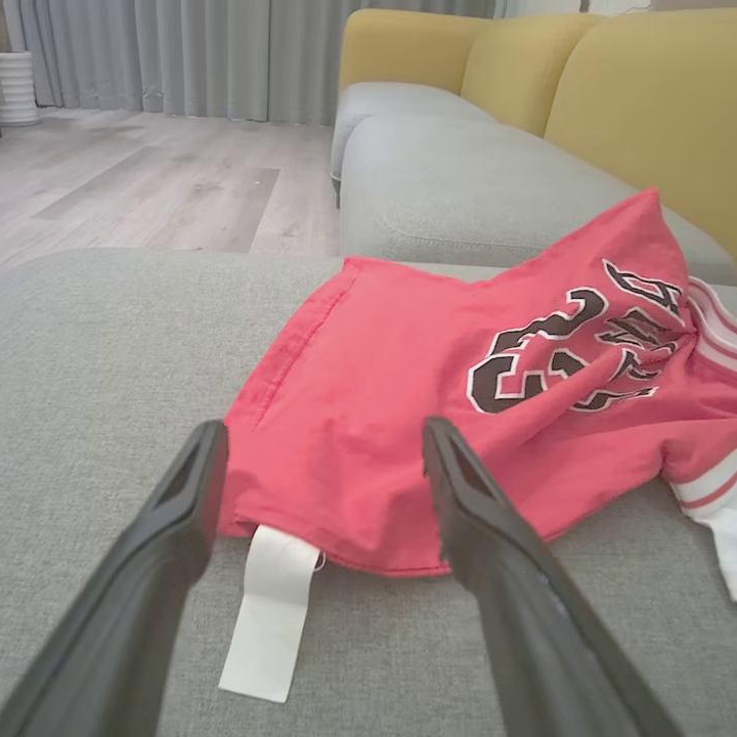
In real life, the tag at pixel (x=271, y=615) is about 6 centimetres long.
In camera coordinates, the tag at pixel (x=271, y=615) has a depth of 19 centimetres.
